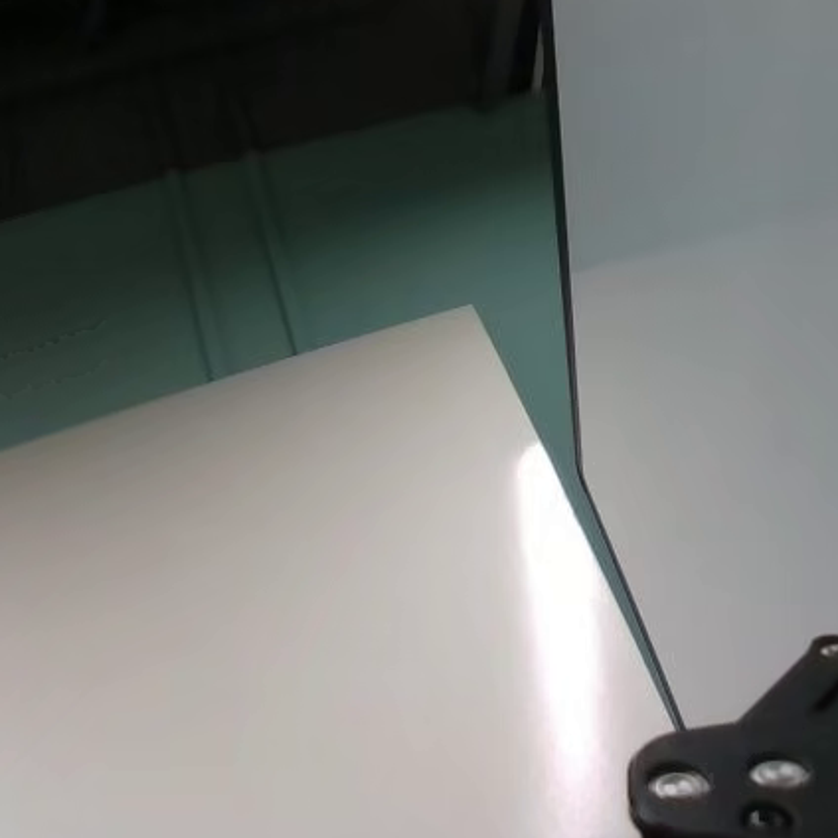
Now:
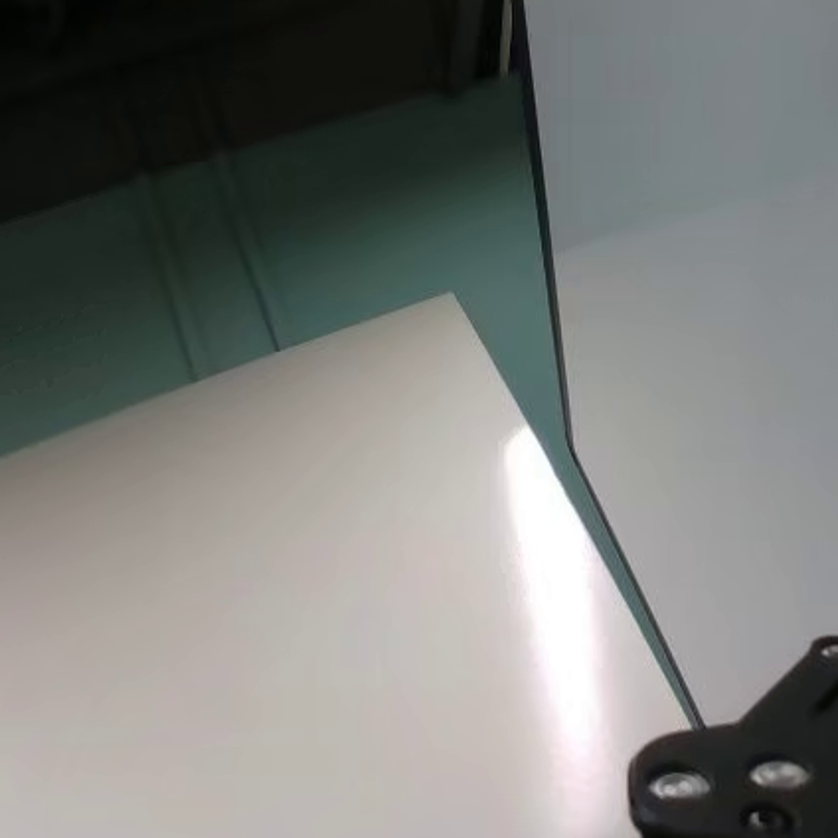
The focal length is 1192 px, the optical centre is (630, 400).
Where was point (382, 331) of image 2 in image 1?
[400, 339]
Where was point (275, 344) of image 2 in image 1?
[293, 348]
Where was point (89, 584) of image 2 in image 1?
[94, 577]
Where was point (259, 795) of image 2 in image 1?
[249, 799]
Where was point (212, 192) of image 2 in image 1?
[240, 193]
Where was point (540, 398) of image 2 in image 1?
[552, 415]
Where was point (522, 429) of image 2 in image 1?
[534, 445]
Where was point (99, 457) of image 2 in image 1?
[112, 450]
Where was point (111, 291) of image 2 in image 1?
[134, 286]
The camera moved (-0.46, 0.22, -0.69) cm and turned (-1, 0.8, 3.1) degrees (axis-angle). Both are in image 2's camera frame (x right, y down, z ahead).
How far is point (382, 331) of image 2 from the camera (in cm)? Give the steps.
Match in image 1: (400, 339)
Lens distortion: small
With the camera's turn undone = (400, 339) rotated by (1, -0.8, -3.1) degrees = (379, 331)
Parallax in x = 379 - 382 = -3 px, too small to triangulate
Estimated depth: about 185.8 cm
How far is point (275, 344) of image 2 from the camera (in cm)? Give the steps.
Match in image 1: (293, 348)
Lens distortion: small
With the camera's turn undone = (293, 348) rotated by (1, -0.8, -3.1) degrees = (272, 346)
Parallax in x = 272 - 275 = -3 px, too small to triangulate
Estimated depth: about 191.8 cm
